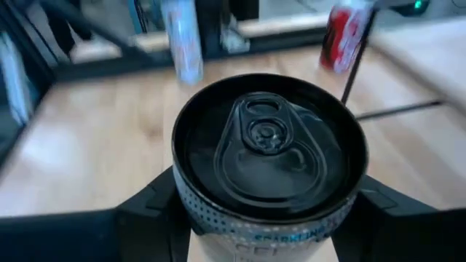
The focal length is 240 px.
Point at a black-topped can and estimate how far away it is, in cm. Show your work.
Location: (271, 150)
Opposite edges: (175, 167), (365, 167)
Size in the image = 365 - 175 = 190 px
Actual size ≈ 5.6 cm
Distance = focal length × actual size / size in the image = 240 × 5.6 / 190 = 7.1 cm
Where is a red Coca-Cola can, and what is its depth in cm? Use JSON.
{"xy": [348, 17], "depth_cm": 40.1}
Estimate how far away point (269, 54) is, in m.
0.55
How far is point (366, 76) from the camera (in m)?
0.47
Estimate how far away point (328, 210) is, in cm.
6.2
